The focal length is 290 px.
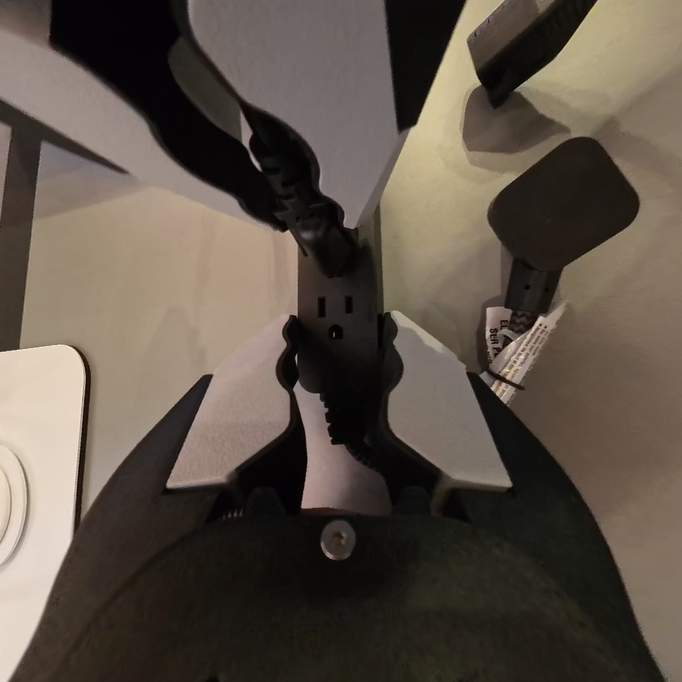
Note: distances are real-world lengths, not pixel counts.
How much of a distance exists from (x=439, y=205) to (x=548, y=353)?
0.288ft

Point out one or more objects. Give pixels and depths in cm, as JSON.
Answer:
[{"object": "dark block", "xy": [516, 48], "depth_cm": 11.4}, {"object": "plug", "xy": [323, 245], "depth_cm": 10.7}, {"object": "black power strip", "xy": [336, 291], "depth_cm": 12.9}]

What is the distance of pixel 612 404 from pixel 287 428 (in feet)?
0.428

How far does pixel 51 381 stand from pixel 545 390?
31.1 cm

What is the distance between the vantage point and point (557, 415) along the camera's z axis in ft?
0.395

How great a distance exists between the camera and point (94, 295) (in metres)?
0.213

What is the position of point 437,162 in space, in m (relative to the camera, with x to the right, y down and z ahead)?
(0.050, -0.093, 0.150)

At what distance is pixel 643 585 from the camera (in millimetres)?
106

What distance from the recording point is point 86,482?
0.631 ft

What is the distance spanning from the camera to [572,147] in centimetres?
8.8

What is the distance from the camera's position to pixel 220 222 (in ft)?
0.614

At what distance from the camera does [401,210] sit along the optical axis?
152 millimetres

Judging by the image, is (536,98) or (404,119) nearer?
(404,119)

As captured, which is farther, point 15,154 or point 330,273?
point 15,154

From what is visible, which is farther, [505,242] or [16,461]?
[16,461]

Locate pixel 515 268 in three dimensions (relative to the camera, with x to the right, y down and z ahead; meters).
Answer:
(0.064, -0.027, 0.105)

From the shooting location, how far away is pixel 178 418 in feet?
0.248

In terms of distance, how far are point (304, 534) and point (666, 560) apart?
145mm
